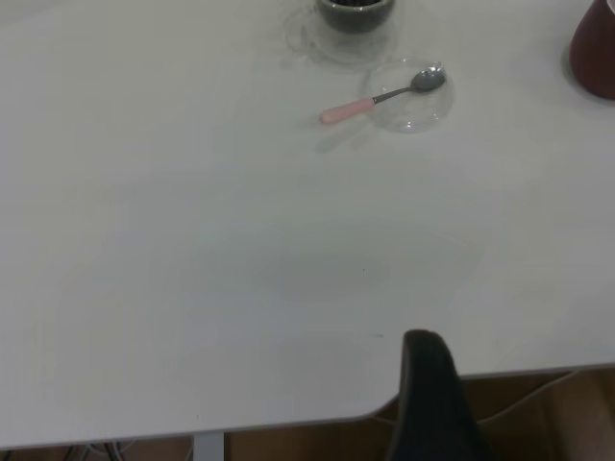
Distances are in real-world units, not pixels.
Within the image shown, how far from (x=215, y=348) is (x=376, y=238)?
6.44 inches

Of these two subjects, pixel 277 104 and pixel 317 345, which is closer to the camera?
pixel 317 345

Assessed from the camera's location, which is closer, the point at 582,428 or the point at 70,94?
the point at 70,94

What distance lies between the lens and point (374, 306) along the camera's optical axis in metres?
0.484

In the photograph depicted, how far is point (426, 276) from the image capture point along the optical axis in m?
0.494

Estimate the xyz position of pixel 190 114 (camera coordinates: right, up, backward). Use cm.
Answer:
(-12.0, 12.0, -57.6)

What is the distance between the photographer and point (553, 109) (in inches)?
22.03

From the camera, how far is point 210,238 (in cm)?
51.7

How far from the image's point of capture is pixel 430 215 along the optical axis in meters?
0.518

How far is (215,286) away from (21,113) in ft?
0.904

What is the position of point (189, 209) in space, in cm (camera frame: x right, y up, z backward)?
(-11.2, 2.5, -53.0)

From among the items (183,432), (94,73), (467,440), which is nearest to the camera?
(467,440)

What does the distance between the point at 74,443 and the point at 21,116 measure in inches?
12.70

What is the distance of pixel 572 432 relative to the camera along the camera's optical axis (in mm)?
1159

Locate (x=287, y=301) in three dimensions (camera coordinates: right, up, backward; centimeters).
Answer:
(-2.2, -5.3, -48.9)

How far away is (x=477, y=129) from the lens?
554 millimetres

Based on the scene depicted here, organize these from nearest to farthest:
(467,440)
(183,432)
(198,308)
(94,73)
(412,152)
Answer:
(467,440), (183,432), (198,308), (412,152), (94,73)

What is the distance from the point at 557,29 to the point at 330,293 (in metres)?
0.364

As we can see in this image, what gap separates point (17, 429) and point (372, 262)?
30.7 centimetres

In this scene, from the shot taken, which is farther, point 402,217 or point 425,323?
point 402,217

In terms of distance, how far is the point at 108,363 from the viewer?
1.552 feet

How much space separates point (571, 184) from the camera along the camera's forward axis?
0.525 m

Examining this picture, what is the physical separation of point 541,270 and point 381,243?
0.133m
